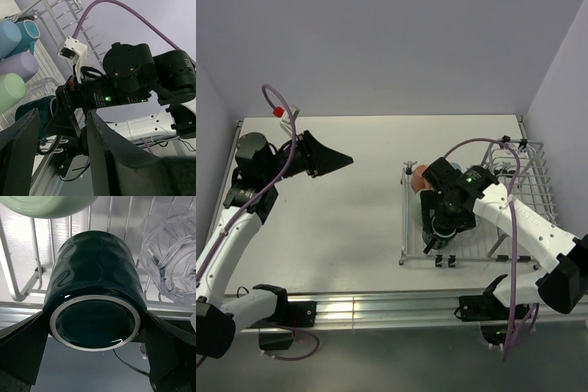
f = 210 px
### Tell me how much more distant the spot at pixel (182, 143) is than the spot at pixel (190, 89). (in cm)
61.2 centimetres

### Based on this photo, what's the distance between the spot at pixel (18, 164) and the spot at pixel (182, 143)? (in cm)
96.6 centimetres

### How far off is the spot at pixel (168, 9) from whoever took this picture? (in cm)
70.9 centimetres

